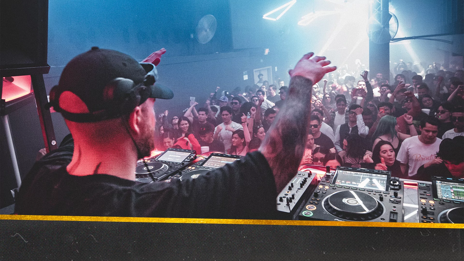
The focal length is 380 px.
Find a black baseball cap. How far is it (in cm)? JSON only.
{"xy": [96, 83], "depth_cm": 83.5}
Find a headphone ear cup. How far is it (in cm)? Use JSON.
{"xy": [121, 95], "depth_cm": 84.5}
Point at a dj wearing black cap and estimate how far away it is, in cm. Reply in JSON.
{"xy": [128, 138], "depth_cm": 89.1}
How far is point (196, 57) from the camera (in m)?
1.04
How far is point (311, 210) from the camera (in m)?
0.84
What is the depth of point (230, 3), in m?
0.95
